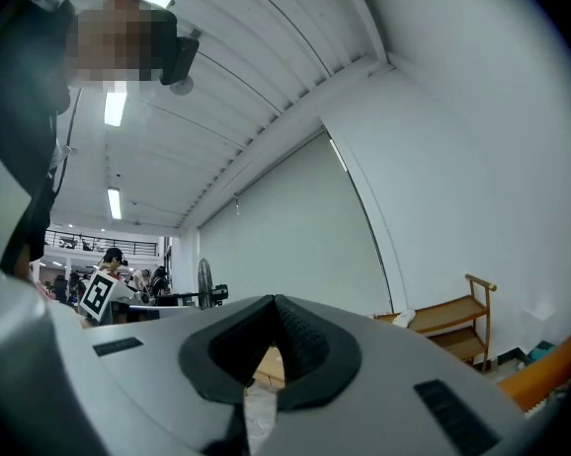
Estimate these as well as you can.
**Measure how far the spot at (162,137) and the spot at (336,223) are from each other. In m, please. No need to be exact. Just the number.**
2.3

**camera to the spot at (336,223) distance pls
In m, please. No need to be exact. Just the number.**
1.4

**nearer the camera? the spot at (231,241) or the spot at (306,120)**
spot at (306,120)

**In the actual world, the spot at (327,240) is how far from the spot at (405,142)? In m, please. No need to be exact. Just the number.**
1.1

